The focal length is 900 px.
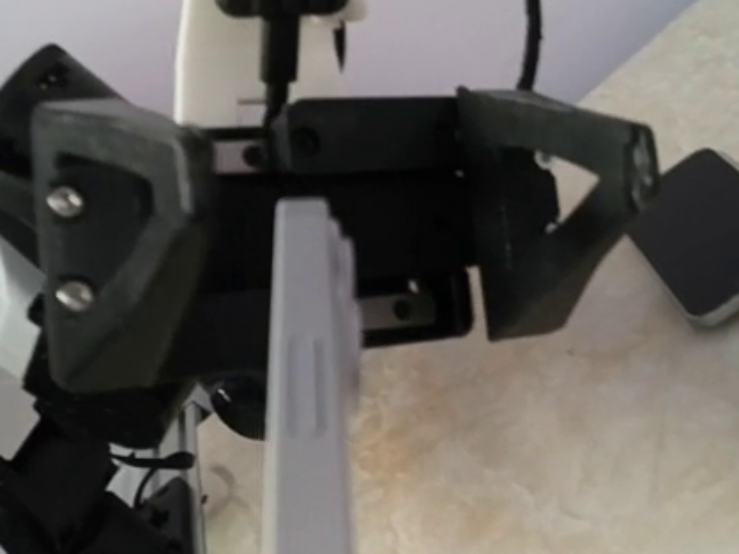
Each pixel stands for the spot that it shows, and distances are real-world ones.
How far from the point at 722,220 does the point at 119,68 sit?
44.1 cm

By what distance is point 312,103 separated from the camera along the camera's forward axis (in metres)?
0.23

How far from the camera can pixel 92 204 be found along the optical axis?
0.19 meters

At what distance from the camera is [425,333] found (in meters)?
0.25

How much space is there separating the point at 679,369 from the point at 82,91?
0.28 meters

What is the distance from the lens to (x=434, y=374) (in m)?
0.54

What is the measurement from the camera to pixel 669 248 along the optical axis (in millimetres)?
462

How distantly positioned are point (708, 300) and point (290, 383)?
358 millimetres

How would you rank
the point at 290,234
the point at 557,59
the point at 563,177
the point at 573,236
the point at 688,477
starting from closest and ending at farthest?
the point at 290,234 → the point at 573,236 → the point at 688,477 → the point at 563,177 → the point at 557,59

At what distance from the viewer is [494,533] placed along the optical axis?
40.3cm

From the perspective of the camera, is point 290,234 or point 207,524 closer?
point 290,234

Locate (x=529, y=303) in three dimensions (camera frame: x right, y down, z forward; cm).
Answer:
(4.0, 0.6, 22.2)

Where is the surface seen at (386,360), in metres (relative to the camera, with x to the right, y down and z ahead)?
(0.011, 0.055, 0.596)

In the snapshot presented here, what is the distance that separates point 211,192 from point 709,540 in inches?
10.43

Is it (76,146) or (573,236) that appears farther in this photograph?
(573,236)

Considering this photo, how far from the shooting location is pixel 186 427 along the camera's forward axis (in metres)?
0.72

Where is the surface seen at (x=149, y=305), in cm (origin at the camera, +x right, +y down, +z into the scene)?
(-3.9, 0.5, 15.8)

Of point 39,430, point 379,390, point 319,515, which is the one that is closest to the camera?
point 319,515

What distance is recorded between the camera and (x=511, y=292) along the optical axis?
0.753ft

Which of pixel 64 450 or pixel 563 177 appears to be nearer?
pixel 64 450

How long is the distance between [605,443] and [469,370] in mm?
131

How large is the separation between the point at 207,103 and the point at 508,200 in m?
0.09

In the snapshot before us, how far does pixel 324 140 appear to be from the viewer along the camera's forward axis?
0.748ft
